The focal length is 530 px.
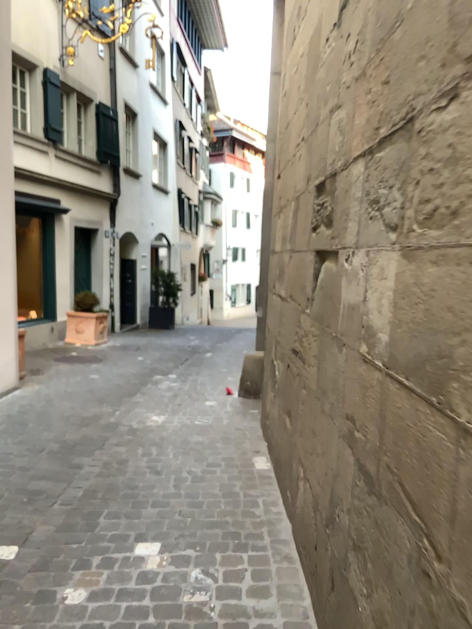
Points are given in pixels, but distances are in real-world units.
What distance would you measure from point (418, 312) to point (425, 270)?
9 cm

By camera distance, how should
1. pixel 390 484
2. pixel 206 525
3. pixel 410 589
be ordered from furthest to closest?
pixel 206 525
pixel 390 484
pixel 410 589

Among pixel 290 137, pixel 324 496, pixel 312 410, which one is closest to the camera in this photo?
pixel 324 496

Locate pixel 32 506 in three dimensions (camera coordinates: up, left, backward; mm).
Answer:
(-1054, 1077, -2803)

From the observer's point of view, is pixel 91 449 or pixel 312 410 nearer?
pixel 312 410

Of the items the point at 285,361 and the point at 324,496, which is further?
the point at 285,361

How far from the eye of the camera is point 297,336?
2.74 meters

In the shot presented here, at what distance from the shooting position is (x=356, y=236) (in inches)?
65.7

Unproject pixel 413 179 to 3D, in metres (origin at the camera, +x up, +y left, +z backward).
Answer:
(0.29, -0.40, -1.20)

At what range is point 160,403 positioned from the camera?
16.2 ft

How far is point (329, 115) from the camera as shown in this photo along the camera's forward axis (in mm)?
2244

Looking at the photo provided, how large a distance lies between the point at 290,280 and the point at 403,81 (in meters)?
1.91

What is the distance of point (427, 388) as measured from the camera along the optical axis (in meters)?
1.00

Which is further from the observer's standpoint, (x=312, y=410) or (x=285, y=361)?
(x=285, y=361)

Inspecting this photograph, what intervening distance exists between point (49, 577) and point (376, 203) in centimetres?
194

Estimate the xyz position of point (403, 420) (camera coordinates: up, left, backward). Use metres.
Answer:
(-0.25, -0.37, -1.16)

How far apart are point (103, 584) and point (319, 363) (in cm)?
124

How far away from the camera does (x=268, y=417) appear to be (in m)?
3.65

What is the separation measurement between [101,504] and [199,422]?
5.14ft

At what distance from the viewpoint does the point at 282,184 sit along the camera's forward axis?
3689 millimetres

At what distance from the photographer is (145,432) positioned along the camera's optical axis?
404 cm

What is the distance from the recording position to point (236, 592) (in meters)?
2.05

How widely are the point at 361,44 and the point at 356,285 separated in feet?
2.73
